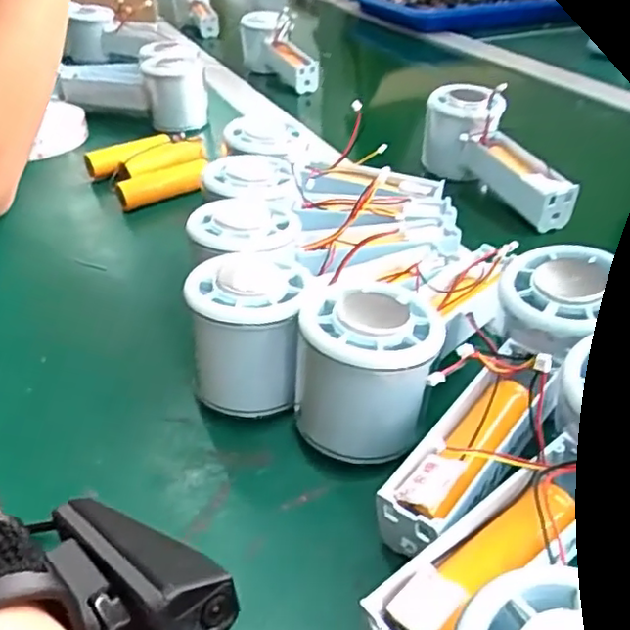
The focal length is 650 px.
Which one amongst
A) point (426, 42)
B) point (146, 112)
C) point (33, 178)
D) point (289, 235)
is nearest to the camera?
point (289, 235)

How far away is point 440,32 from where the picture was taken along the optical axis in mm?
902

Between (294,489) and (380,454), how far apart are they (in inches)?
1.49

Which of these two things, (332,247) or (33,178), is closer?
(332,247)

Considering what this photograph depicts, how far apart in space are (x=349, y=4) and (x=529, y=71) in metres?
0.467

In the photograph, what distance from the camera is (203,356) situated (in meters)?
0.279

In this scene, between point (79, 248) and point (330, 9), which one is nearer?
point (79, 248)

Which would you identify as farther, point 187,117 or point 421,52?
point 421,52

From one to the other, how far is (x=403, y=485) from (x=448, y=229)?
0.191 metres

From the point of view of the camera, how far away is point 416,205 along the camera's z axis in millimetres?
395

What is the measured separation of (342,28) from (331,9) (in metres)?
0.039

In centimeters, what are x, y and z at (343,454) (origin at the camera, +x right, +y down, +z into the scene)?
(1.2, 5.7, 26.5)

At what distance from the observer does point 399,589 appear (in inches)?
7.71

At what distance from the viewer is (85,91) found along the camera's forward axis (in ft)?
2.109

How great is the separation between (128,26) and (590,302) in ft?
2.540

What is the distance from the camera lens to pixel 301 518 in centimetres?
25.5

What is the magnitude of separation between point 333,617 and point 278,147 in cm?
28.5

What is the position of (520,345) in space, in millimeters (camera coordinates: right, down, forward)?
(85, 13, 269)

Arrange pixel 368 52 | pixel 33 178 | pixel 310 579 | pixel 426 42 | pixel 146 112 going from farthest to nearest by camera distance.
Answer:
1. pixel 368 52
2. pixel 426 42
3. pixel 146 112
4. pixel 33 178
5. pixel 310 579

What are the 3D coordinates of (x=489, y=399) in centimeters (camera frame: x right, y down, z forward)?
(6.9, 3.3, 25.7)

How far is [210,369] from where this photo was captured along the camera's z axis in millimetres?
283

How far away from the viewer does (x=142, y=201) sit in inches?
19.00

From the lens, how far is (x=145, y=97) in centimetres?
63.0
